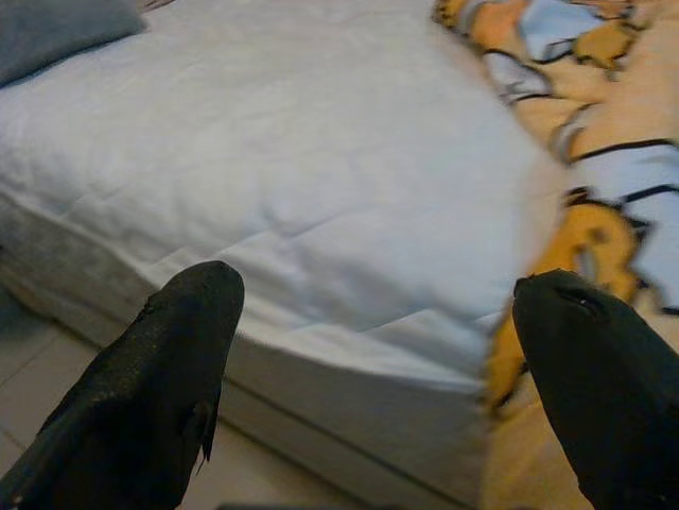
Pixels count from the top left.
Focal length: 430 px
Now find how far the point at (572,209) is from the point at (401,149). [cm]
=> 20.8 cm.
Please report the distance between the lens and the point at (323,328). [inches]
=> 15.2 in.
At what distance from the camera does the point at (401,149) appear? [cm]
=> 47.2 cm.
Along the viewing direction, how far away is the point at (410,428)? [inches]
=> 15.5 in.
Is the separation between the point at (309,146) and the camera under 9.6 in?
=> No.
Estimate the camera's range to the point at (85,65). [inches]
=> 32.9 in.
